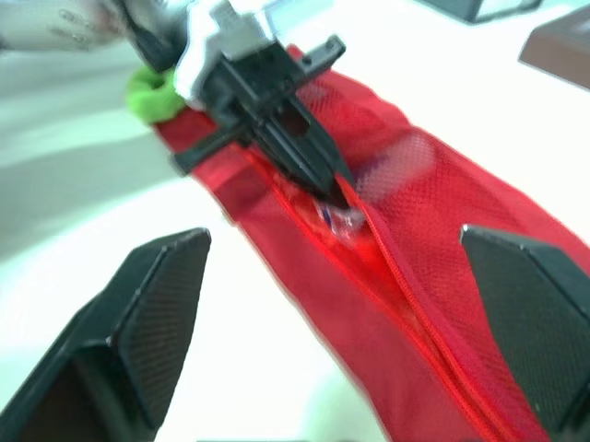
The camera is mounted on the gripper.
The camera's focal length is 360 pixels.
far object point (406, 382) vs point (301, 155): Point (301, 155)
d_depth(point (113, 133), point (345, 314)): 10.4cm
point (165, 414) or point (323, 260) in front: Point (165, 414)
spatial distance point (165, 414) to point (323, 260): 15.1cm
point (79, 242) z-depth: 22.6cm
